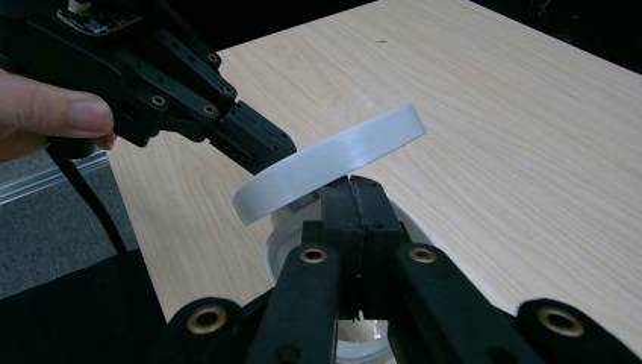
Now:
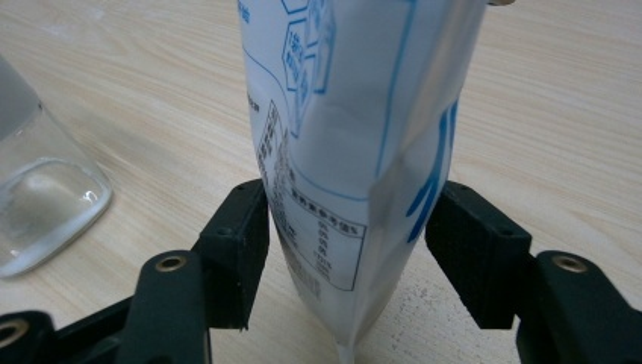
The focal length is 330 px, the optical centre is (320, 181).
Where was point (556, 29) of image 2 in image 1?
out of view
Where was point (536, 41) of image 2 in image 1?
out of view
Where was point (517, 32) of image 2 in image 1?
out of view
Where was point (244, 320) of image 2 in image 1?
on the gripper
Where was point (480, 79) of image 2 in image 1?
out of view
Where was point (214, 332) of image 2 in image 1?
out of view
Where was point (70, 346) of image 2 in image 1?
on the gripper
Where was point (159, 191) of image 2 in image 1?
hidden
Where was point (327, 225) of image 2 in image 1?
out of view
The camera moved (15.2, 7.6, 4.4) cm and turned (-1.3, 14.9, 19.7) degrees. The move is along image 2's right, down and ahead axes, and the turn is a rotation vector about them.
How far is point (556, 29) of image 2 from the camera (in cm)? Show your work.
In image 1: out of view, so can't triangulate
Estimated depth ≈ 30.7 cm
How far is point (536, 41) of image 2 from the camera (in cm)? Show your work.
In image 1: out of view, so can't triangulate
Estimated depth ≈ 29.5 cm
